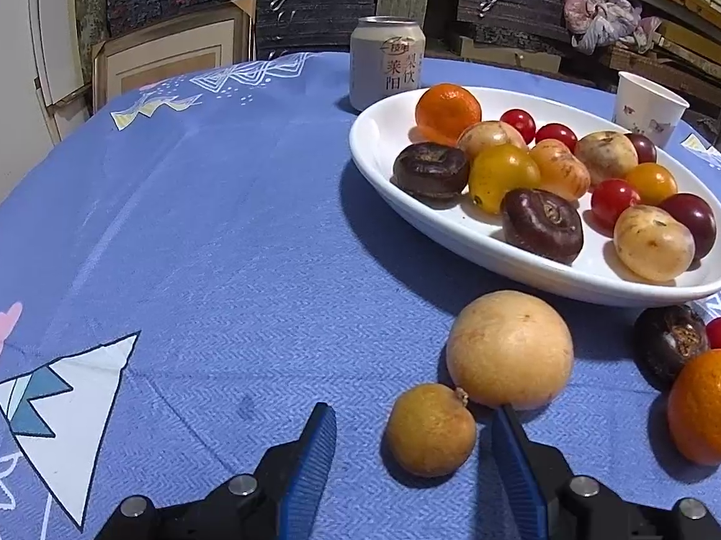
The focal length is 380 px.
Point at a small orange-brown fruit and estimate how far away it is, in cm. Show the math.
Pixel: (431, 430)
Edges: (386, 445), (473, 417)
Apparent span = √((473 − 386)² + (445 − 417)²) = 91 px
Real span ≈ 2.7 cm
Depth = focal length × real span ÷ apparent span = 380 × 2.7 ÷ 91 = 11.3 cm
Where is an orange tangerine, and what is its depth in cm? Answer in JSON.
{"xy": [718, 405], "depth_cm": 10.1}
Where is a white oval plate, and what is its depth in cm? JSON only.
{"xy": [394, 141], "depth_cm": 23.1}
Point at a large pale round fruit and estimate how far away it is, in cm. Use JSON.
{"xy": [510, 359], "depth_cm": 11.4}
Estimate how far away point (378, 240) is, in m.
0.190
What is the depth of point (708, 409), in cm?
10.4
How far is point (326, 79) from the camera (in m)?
0.353
